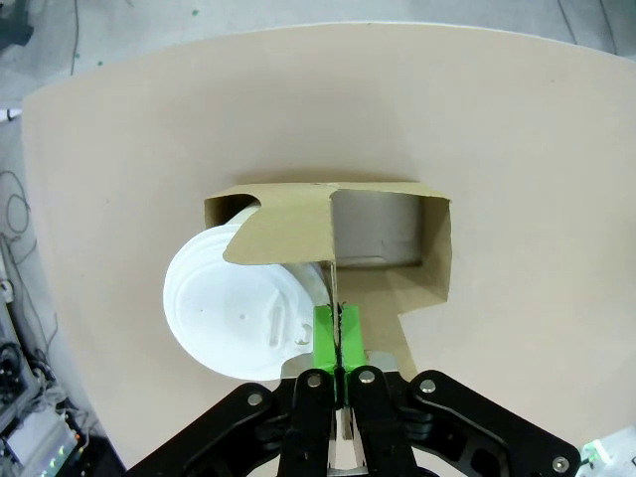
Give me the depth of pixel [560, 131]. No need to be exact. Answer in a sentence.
Pixel [560, 131] is at a depth of 31 centimetres.
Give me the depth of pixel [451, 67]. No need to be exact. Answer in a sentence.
Pixel [451, 67] is at a depth of 30 centimetres.
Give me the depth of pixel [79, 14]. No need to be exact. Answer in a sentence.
Pixel [79, 14] is at a depth of 104 centimetres.
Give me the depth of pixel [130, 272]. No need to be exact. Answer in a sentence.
Pixel [130, 272] is at a depth of 36 centimetres.
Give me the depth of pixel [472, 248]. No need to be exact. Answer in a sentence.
Pixel [472, 248] is at a depth of 35 centimetres.
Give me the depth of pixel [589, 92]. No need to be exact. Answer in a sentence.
Pixel [589, 92] is at a depth of 30 centimetres.
